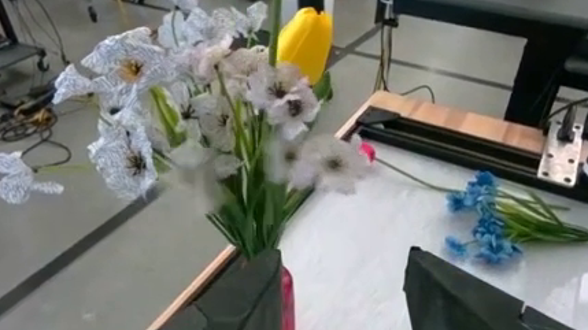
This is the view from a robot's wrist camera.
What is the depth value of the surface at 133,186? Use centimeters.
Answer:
Approximately 21 centimeters.
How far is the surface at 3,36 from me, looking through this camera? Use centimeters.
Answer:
322 centimeters from the camera.
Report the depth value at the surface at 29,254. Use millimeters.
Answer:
The surface at 29,254 sits about 1739 millimeters away.
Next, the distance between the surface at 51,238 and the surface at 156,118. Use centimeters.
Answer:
Around 185 centimeters, point to point.
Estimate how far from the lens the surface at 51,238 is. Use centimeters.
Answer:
The camera is 180 centimeters from the surface at 51,238.
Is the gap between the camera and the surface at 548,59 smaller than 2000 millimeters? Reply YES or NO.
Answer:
YES
